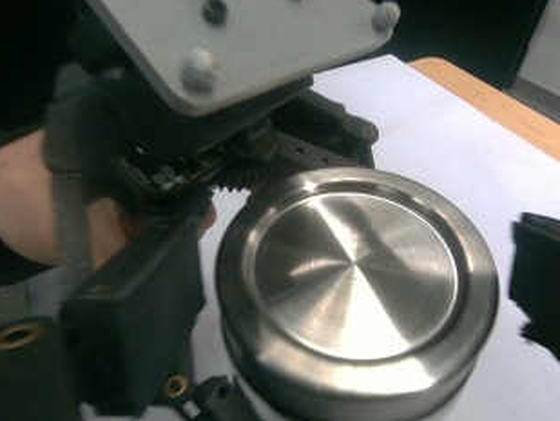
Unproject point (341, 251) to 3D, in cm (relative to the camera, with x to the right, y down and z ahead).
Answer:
(1.4, 0.9, 8.9)

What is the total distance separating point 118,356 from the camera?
7.4 centimetres

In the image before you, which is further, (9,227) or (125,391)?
(9,227)

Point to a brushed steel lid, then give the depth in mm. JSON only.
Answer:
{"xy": [354, 274], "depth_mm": 85}

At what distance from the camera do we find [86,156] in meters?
0.090

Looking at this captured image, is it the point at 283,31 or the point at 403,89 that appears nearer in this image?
the point at 283,31

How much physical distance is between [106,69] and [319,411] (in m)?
0.083

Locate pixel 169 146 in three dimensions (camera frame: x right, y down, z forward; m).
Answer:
(-0.021, -0.012, 0.078)

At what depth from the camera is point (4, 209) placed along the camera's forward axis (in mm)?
161

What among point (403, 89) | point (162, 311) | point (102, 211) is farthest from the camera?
point (403, 89)

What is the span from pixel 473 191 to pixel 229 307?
343 millimetres

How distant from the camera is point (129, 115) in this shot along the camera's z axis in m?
0.081

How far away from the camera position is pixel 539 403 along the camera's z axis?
0.757 feet

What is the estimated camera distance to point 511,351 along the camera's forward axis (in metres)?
0.256

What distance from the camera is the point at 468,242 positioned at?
0.090 m

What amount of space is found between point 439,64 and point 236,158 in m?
0.594

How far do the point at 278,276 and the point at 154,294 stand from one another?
2.5 cm

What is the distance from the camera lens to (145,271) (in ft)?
0.263
